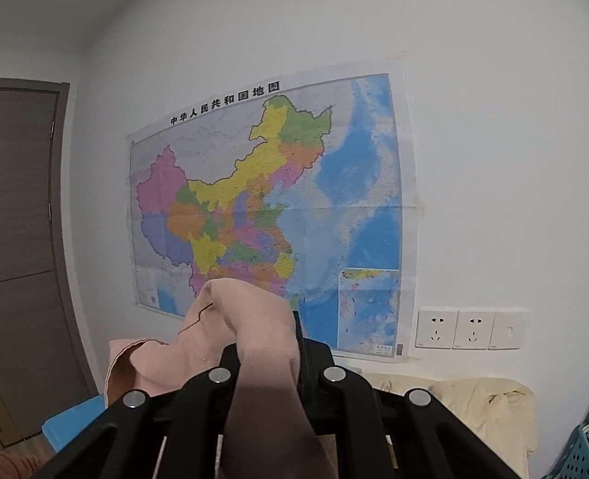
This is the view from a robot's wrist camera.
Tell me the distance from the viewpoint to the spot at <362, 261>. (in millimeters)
523 millimetres.
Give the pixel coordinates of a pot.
I can't tell, because I don't see any pot.
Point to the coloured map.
<272, 213>
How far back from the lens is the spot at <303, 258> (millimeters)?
572 millimetres.
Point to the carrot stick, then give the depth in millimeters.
There isn't a carrot stick in this view.
